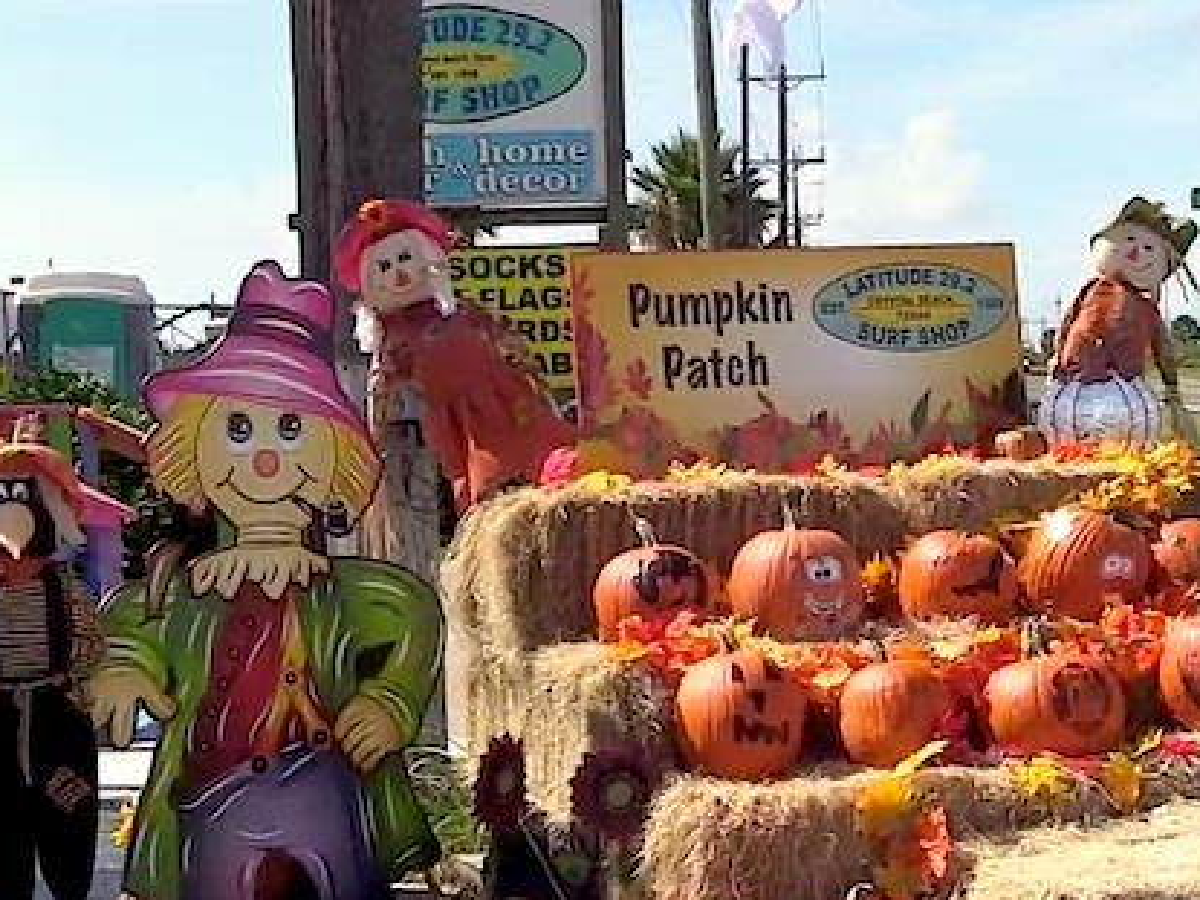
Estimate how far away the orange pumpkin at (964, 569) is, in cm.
655.1
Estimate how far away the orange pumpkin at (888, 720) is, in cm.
571.1
